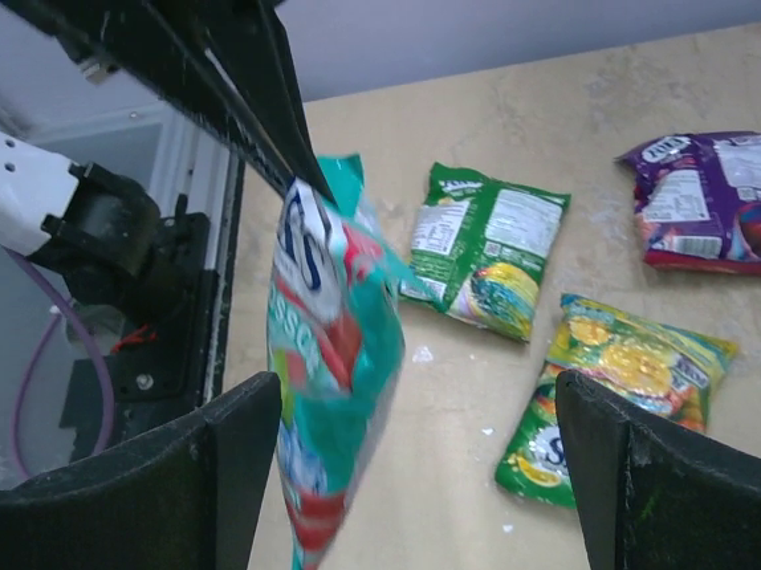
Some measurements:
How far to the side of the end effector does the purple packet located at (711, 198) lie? Right: 243 millimeters
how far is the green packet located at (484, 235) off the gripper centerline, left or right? Right: 56 millimeters
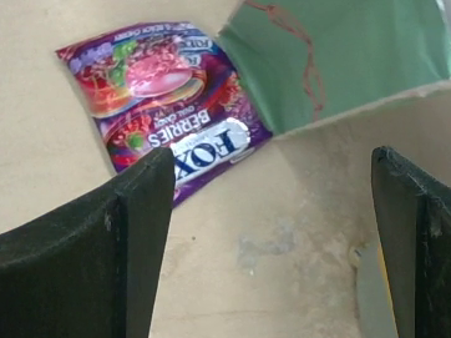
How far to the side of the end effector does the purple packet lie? Left: 90 millimeters
